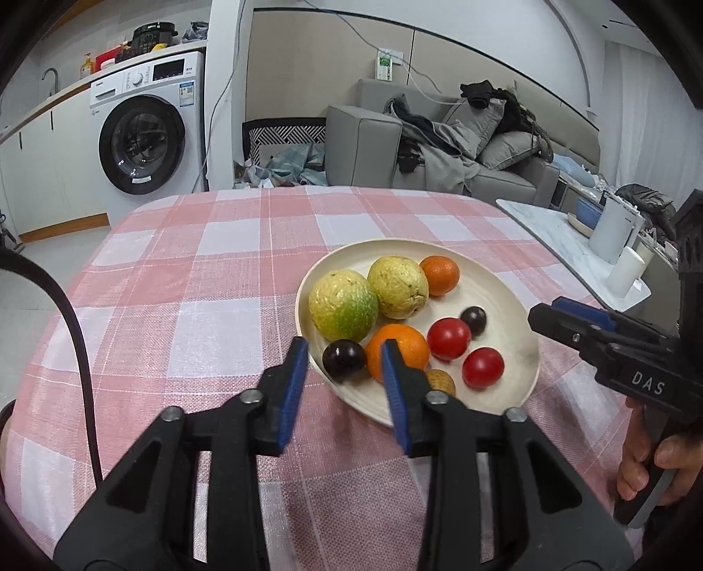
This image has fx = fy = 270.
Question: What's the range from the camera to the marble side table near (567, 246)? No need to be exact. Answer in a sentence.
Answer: The marble side table near (567, 246) has a depth from the camera of 63 centimeters.

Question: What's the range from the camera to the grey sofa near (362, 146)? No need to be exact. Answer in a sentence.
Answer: The grey sofa near (362, 146) has a depth from the camera of 98 centimeters.

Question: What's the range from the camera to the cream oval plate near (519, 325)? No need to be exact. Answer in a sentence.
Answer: The cream oval plate near (519, 325) has a depth from the camera of 20 centimeters.

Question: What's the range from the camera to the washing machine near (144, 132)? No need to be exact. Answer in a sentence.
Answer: The washing machine near (144, 132) has a depth from the camera of 96 centimeters.

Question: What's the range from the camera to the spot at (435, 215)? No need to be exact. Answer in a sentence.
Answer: The spot at (435, 215) has a depth from the camera of 40 centimeters.

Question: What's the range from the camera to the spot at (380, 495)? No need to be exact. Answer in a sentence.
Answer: The spot at (380, 495) has a depth from the camera of 11 centimeters.

